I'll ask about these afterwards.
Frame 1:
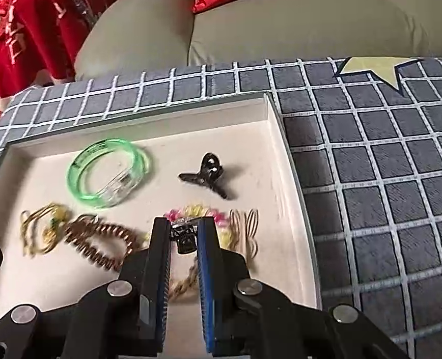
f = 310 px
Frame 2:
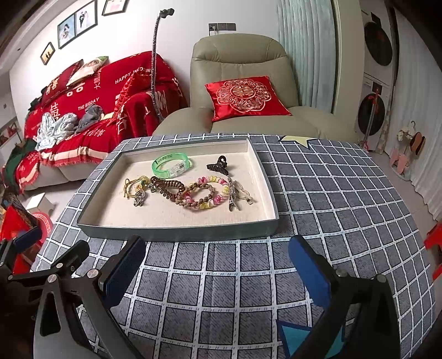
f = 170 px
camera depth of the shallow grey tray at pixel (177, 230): 187 millimeters
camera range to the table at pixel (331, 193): 249 millimeters
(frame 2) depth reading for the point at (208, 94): 1000 millimeters
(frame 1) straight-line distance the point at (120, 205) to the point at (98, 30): 536 millimeters
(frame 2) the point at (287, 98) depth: 1002 millimeters
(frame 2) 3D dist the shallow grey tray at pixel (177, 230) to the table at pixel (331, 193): 258 millimeters
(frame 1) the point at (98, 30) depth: 610 millimeters
